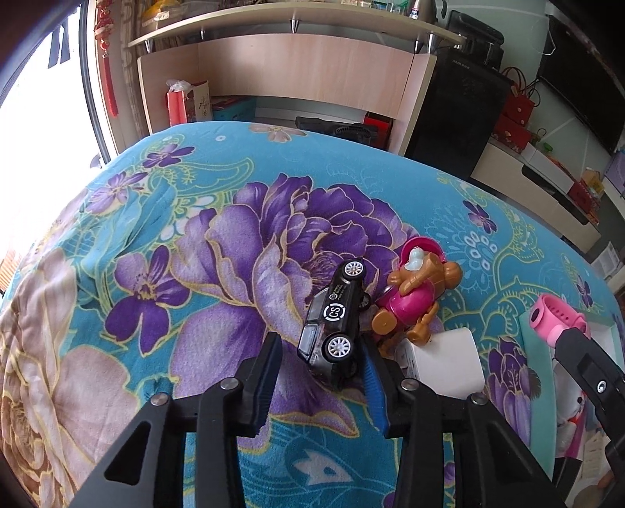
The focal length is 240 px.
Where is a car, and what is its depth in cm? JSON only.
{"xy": [335, 328], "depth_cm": 10.8}
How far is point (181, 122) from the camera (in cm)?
85.9
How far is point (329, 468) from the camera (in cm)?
9.0
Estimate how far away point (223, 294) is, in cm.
13.8
